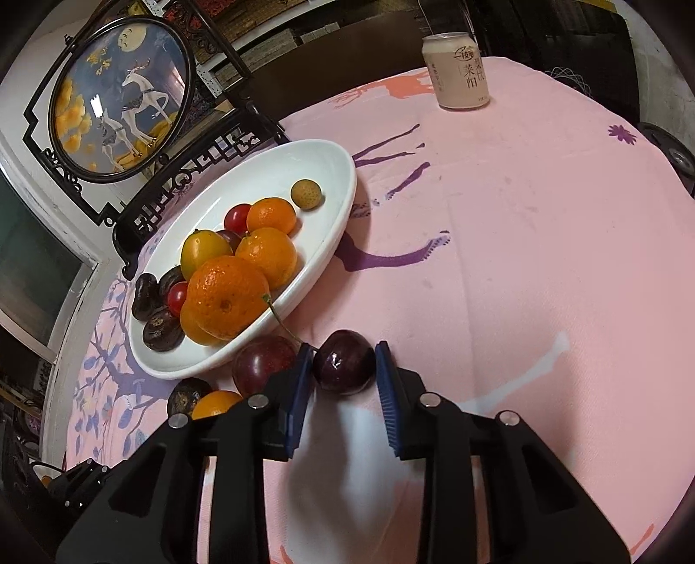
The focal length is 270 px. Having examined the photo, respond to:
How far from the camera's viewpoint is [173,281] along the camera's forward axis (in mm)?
205

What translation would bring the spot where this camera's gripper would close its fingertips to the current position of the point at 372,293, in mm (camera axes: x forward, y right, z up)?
(20, 15, 31)

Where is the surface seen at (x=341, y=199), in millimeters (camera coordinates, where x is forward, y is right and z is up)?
(172, -2, 56)

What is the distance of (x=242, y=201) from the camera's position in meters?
0.278

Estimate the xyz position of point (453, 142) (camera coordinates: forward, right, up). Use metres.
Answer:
(0.195, 0.095, 0.123)

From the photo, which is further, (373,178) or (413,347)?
(373,178)

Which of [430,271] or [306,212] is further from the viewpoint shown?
[306,212]

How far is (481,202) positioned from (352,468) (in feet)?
0.542

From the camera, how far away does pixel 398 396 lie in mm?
80

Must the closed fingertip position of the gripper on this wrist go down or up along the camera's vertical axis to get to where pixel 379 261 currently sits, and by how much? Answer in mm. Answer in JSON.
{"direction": "up", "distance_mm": 50}

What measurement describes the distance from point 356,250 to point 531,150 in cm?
16.3

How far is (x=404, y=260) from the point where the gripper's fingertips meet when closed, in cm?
6.4

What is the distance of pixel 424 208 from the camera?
0.166 m

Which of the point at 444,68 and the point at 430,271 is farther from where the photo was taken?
the point at 444,68

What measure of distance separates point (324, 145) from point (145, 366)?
233mm

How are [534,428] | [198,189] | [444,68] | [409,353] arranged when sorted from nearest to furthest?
[534,428], [409,353], [444,68], [198,189]

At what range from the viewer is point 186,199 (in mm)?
441

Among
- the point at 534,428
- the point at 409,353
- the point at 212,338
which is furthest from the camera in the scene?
the point at 212,338

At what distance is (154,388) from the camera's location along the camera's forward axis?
187 mm

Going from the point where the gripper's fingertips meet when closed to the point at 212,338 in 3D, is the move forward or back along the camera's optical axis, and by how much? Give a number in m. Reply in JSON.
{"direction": "forward", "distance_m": 0.022}

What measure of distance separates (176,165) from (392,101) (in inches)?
14.33

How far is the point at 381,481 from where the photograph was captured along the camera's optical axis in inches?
3.58

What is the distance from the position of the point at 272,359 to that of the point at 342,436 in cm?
5.0

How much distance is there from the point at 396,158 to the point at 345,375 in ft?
0.607

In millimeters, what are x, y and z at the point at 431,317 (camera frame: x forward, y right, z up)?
(125, 43, -17)

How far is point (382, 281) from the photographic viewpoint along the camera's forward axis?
0.150 m

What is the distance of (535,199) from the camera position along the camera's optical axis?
0.425 feet
